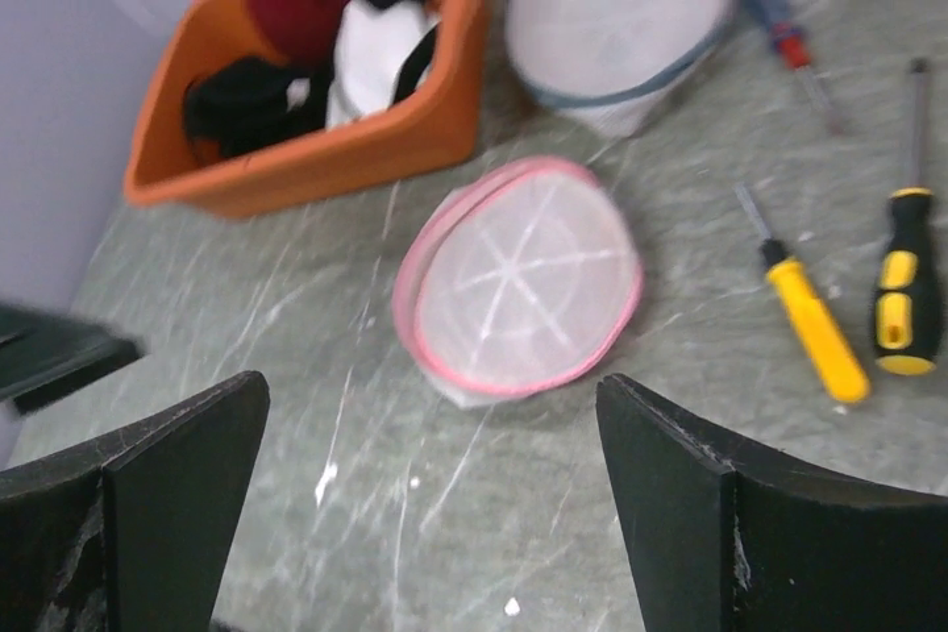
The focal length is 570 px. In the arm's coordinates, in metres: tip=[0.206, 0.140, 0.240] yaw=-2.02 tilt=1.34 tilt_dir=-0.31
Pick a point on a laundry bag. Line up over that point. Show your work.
Laundry bag: pixel (523, 279)
Spot straight below the gripper: (644, 490)
Offset right in the image ≈ -0.047 m
Offset up in the image ≈ 0.127 m
Image right, in the arm's axes = (cos(yaw), sin(yaw)) = (cos(-2.02), sin(-2.02)) = (-0.434, -0.901)
Image up, in the arm's axes = (-sin(yaw), cos(yaw)) = (0.901, -0.434)
Move = offset right × image right + offset up × image up = -0.047 × (-0.434, -0.901) + 0.127 × (0.901, -0.434) = (0.135, -0.013) m
Goal = tip + move = (0.206, 0.140) + (0.135, -0.013) = (0.341, 0.127) m
Length of the move = √(0.135² + (-0.013)²) = 0.136 m
Lined up to begin with (within 0.02 m)? 0.136 ≥ 0.02, so no
